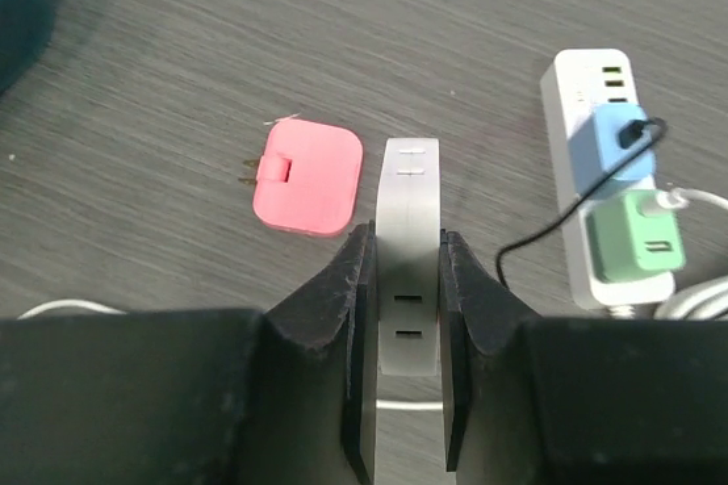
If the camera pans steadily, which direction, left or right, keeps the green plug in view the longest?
Right.

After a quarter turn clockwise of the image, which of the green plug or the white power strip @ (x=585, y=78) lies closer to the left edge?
The green plug.

